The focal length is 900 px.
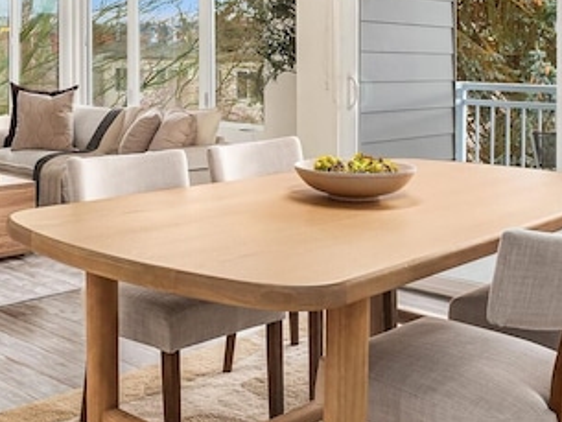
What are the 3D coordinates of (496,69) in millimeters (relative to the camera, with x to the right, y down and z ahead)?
(1360, -906, 5853)

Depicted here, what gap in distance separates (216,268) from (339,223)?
63 cm

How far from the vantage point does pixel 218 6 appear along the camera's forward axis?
791 centimetres

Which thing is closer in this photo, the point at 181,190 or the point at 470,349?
the point at 470,349

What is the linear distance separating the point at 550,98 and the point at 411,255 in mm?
4215

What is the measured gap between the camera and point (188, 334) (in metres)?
2.55

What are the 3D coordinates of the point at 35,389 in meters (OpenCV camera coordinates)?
(-0.89, 0.65, 3.20)

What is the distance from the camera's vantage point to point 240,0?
7719 mm

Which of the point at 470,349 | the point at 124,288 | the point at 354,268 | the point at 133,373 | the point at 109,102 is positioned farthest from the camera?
the point at 109,102

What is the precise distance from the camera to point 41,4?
342 inches

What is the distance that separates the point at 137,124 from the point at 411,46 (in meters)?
2.18

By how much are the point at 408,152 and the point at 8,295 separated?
8.17 ft

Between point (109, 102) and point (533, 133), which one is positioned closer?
point (533, 133)

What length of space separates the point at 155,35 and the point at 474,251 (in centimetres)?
677

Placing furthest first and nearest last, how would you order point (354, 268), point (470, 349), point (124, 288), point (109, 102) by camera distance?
point (109, 102) > point (124, 288) > point (470, 349) > point (354, 268)

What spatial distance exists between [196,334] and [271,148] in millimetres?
1271

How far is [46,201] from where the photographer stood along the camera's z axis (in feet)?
20.6

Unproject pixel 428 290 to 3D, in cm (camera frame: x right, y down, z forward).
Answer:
(76, 41, 477)

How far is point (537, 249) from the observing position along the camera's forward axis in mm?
1816

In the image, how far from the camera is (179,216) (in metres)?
2.42

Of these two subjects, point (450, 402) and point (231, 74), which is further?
point (231, 74)

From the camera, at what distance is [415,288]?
483 centimetres

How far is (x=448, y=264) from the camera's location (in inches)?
80.8
